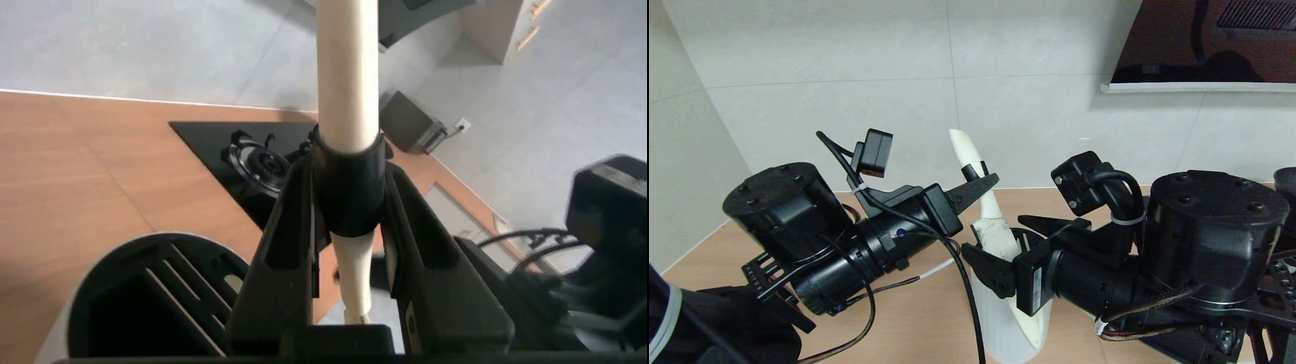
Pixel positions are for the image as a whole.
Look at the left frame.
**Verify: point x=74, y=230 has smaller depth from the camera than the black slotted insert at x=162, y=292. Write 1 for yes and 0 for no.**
0

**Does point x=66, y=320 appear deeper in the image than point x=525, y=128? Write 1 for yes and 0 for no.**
0

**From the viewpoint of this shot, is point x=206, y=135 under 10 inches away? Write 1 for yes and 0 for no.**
0

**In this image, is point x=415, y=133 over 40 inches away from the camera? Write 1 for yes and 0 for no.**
1

